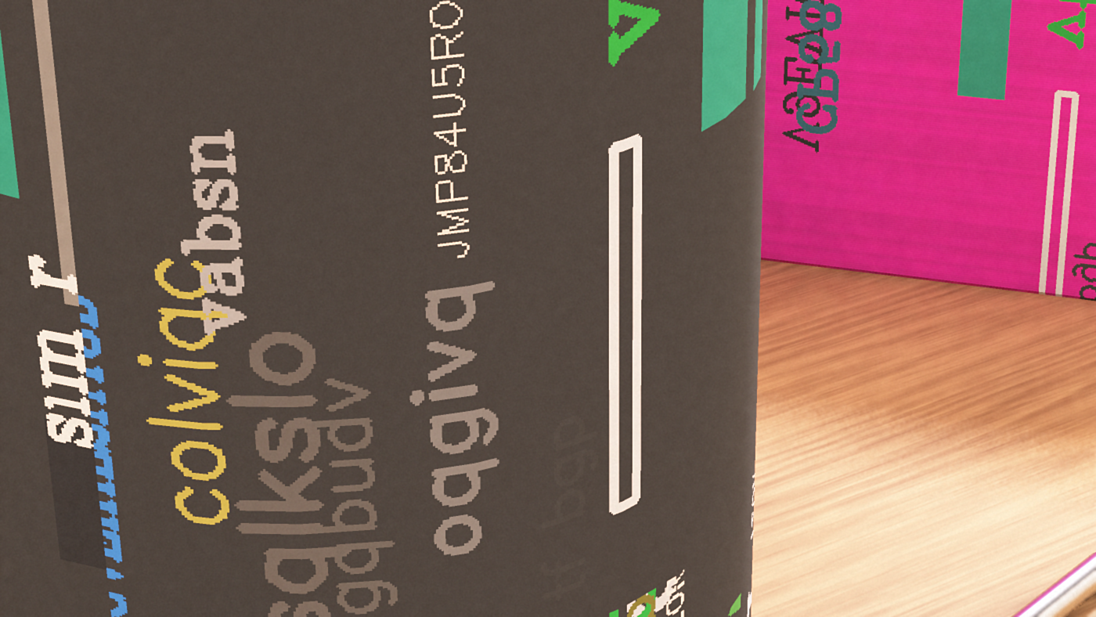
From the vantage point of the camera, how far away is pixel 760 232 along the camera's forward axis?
231mm

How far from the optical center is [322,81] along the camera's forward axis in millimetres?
186

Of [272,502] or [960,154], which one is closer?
[272,502]

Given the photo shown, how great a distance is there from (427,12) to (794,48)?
24.4cm

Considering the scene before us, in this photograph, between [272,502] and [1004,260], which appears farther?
[1004,260]

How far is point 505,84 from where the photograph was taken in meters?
0.190

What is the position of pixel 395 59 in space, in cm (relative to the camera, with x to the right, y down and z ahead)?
(-1.2, -2.0, 18.6)

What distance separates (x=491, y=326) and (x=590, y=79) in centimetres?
2.2

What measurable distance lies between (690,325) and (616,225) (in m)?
0.017

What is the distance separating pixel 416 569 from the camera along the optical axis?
8.09 inches

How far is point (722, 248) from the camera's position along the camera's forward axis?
8.51 inches

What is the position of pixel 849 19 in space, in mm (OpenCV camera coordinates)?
(53, -51, 417)

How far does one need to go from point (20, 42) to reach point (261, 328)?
0.030 m

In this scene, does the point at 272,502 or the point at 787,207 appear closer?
the point at 272,502

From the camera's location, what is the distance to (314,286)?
0.193 metres

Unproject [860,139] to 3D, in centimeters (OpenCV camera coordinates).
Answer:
(5.7, -3.0, 42.5)

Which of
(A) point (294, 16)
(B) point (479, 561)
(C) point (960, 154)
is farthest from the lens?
(C) point (960, 154)

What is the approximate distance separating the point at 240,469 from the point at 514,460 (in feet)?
0.078

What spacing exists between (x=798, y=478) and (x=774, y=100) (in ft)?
0.296

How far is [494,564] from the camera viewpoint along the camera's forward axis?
0.682ft

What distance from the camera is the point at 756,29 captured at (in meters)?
0.216

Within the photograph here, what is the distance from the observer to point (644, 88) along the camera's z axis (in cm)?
19.9

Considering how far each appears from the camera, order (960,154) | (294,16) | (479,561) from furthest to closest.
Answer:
(960,154) → (479,561) → (294,16)
